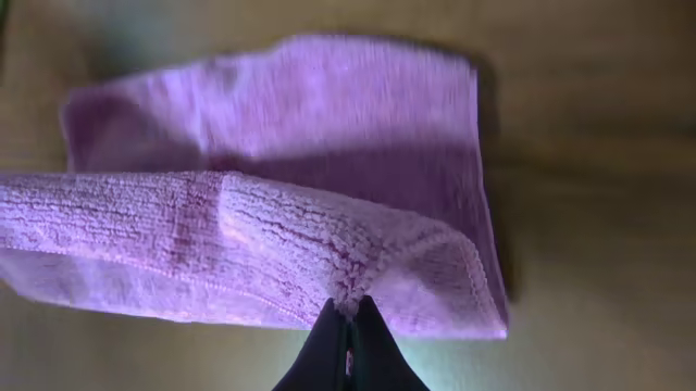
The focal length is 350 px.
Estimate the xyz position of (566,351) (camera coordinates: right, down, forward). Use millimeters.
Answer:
(86, 62, 136)

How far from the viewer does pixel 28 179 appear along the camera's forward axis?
175 millimetres

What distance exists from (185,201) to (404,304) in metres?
0.108

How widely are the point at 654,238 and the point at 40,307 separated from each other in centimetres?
38.7

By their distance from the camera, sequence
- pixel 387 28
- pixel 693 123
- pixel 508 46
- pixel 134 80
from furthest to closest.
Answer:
pixel 134 80 > pixel 387 28 > pixel 508 46 > pixel 693 123

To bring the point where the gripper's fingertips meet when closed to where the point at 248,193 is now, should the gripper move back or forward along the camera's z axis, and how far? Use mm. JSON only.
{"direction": "forward", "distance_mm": 41}

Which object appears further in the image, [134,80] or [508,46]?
[134,80]

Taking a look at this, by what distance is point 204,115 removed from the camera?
214 mm

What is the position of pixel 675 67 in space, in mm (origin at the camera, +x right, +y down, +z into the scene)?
(123, -47, 130)

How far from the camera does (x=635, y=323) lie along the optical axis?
12.9 cm

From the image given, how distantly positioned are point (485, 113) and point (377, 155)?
5.2cm

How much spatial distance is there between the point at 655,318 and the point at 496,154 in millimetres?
82

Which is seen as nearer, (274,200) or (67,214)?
(274,200)

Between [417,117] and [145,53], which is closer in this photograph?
[417,117]

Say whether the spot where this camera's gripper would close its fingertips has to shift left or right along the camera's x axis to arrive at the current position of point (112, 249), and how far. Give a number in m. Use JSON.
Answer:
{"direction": "left", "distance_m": 0.108}

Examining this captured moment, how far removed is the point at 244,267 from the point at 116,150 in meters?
0.159

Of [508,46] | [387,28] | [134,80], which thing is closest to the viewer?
[508,46]

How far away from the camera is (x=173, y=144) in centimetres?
22.5

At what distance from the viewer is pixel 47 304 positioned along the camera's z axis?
0.886 ft

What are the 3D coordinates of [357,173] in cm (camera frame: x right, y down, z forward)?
(0.6, -1.0, 17.5)

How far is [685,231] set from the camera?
12.5cm

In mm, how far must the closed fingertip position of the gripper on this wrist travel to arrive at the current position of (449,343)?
81

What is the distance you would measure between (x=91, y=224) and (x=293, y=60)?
129mm

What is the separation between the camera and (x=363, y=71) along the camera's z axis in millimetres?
175

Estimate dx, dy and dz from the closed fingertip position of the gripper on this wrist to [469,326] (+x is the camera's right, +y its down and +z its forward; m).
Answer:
(0.053, 0.021, 0.054)

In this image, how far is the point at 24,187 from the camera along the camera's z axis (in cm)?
17.3

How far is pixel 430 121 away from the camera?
0.532 ft
